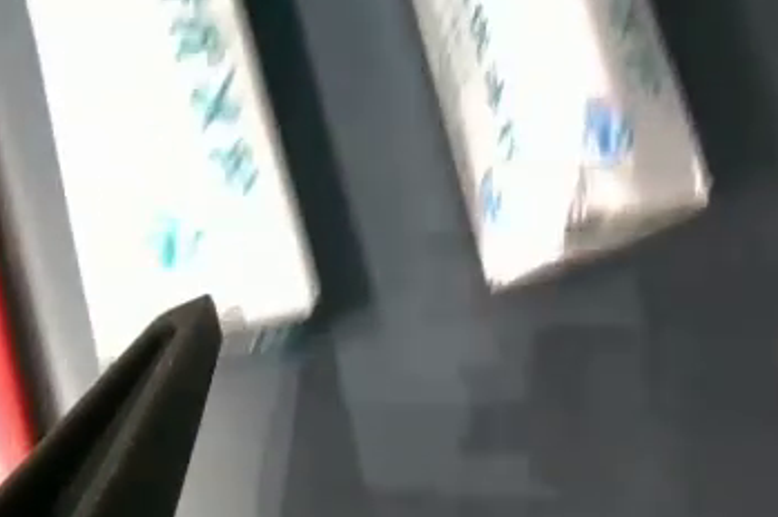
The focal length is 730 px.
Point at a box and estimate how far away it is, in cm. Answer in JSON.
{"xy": [582, 172], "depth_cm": 15.9}
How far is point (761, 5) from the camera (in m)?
0.243
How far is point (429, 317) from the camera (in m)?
0.201
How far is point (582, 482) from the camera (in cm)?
20.8
